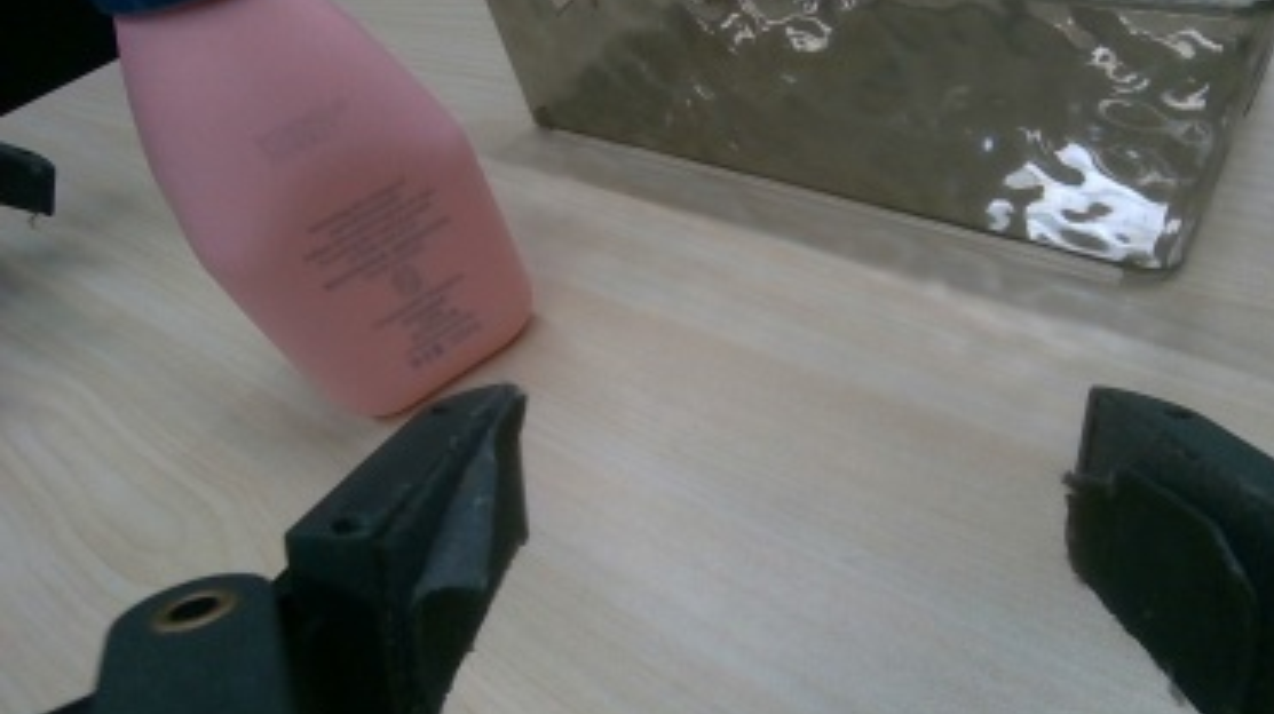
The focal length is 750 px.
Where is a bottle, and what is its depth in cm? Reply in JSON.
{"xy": [310, 159], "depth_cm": 16.6}
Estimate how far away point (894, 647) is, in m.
0.15
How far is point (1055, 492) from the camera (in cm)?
17.1
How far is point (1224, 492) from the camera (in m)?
0.07
